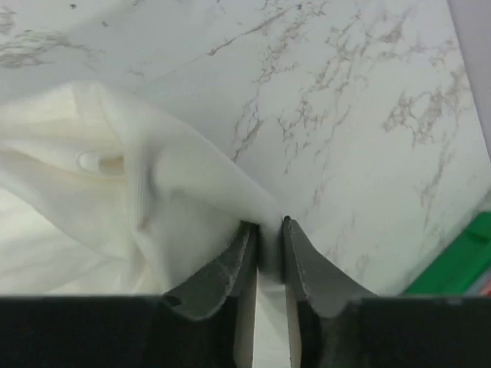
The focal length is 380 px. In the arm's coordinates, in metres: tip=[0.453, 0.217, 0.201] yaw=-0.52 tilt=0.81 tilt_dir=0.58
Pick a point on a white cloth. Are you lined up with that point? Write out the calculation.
White cloth: at (97, 195)
Going straight down, the gripper lands at: (269, 230)
Error right in the picture ≈ -0.060 m
Error up in the picture ≈ -0.004 m
Picture right, in the arm's axes = (cos(yaw), sin(yaw)) = (cos(-0.52), sin(-0.52)) = (0.868, -0.497)
Picture up, in the arm's axes = (-sin(yaw), cos(yaw)) = (0.497, 0.868)
Move = error right · picture right + error up · picture up = -0.060 · (0.868, -0.497) + (-0.004) · (0.497, 0.868) = (-0.054, 0.026) m
Goal = tip + move = (0.453, 0.217) + (-0.054, 0.026) = (0.399, 0.243) m
Length of the move = √((-0.054)² + 0.026²) = 0.060 m
Lined up (within 0.02 m)? 0.060 ≥ 0.02, so no
